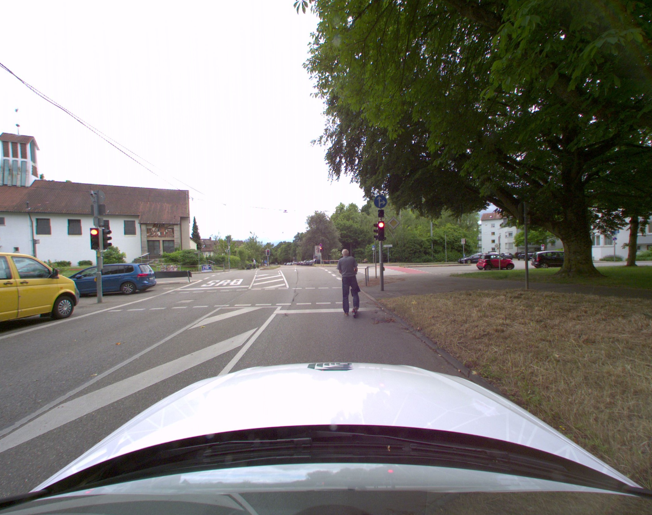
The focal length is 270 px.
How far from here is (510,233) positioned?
216ft

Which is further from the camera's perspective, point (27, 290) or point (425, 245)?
point (425, 245)

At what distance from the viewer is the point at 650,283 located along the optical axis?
8820mm

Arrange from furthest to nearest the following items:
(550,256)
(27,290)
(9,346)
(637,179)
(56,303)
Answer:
(550,256)
(637,179)
(56,303)
(27,290)
(9,346)

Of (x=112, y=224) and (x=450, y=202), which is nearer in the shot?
(x=450, y=202)

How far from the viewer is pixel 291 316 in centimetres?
749

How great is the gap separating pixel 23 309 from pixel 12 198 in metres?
48.0

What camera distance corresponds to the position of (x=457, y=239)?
42.6 meters

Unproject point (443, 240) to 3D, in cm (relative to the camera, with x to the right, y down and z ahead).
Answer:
(1823, -266, 4237)

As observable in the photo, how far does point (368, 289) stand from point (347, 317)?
582cm

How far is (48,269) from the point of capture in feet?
25.2

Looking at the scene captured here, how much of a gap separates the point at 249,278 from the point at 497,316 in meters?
18.2

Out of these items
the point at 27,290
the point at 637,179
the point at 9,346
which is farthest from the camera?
the point at 637,179

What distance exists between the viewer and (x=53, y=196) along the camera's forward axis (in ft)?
131

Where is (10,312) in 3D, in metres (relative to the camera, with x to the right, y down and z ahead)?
(-7.60, 1.31, 6.52)

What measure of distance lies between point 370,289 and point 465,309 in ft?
22.6

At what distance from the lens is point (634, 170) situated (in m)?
11.3

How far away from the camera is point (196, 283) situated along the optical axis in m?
18.9

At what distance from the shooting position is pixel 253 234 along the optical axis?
205 feet

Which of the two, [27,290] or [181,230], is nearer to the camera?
[27,290]

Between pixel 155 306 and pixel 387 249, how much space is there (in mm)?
38048

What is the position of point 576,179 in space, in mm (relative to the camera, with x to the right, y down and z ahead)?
(10898, -3327, 11834)

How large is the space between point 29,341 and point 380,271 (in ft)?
77.1
